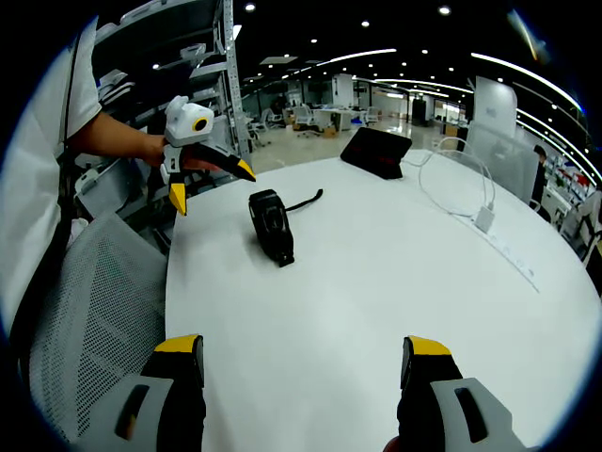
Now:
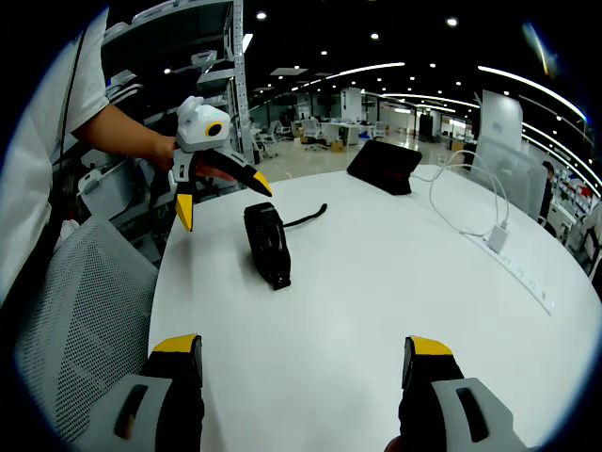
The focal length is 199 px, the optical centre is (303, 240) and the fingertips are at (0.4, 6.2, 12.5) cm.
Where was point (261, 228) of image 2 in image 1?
[266, 212]
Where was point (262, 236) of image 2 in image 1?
[268, 219]
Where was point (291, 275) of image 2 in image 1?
[294, 253]
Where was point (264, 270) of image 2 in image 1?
[269, 250]
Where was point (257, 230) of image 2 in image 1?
[262, 214]
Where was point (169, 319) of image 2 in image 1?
[183, 304]
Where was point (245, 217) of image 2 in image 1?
[249, 204]
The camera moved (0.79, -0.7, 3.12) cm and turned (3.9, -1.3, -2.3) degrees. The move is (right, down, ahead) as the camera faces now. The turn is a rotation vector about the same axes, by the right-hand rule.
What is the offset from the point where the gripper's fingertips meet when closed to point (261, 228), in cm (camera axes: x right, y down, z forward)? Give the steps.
Same point in image 1: (266, 212)
Lens distortion: too large to triangulate
Depth ≈ 23.4 cm
Right of the camera = (x - centre x) * depth / focal length = (261 - 303) * 23.4 / 199 = -4.9 cm
Down from the camera = (y - centre y) * depth / focal length = (228 - 240) * 23.4 / 199 = -1.4 cm
Offset = (right, down, depth) - fingertips = (-4.9, -1.4, 23.4) - (0.4, 6.2, 12.5) = (-5.3, -7.6, 10.9) cm
Is that point where the fingertips would close? no
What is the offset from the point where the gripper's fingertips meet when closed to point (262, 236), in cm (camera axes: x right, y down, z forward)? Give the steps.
Same point in image 1: (268, 219)
Lens distortion: small
Corrected for the turn = (268, 219) rotated by (-3.9, 1.3, 2.3) degrees = (273, 231)
Parallax in x = 273 - 262 = 11 px
Pixels from centre = 273 - 303 = -30 px
Depth = (focal length * move right - pixels from centre * move ahead) / parallax = (199 * 0.79 - (-30) * 3.12) / 11 = (157.21 - (-93.6)) / 11 = 250.81 / 11 = 22.8 cm
Right of the camera = (x - centre x) * depth / focal length = (262 - 303) * 22.8 / 199 = -4.7 cm
Down from the camera = (y - centre y) * depth / focal length = (236 - 240) * 22.8 / 199 = -0.5 cm
Offset = (right, down, depth) - fingertips = (-4.7, -0.5, 22.8) - (0.4, 6.2, 12.5) = (-5.1, -6.7, 10.3) cm
Is that point where the fingertips would close? no
